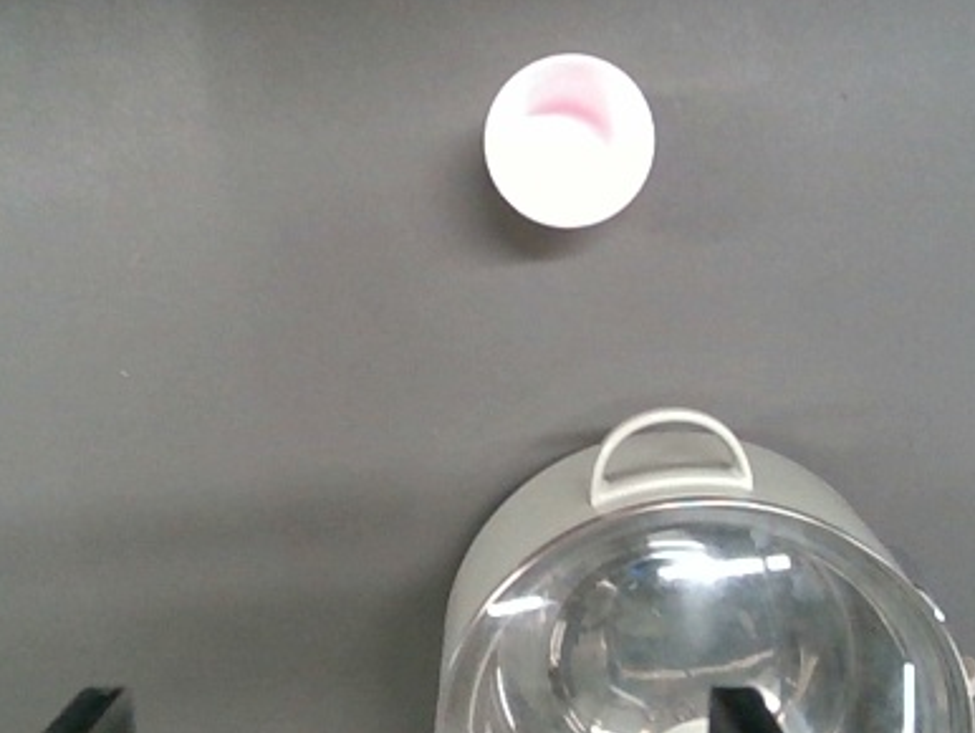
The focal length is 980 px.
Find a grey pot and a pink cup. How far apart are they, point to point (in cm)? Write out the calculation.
Grey pot: at (625, 640), depth: about 55.2 cm
Pink cup: at (569, 140), depth: about 52.4 cm
Difference in the image plane: about 27.8 cm
Depth difference = 55.2 - 52.4 = 2.8 cm
Straight-line distance = sqrt(difference in the image plane^2 + depth difference^2) = sqrt(27.8^2 + 2.8^2) = 27.9 cm
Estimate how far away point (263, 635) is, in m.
0.579
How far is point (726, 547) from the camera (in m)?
0.523
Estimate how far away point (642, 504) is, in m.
0.432
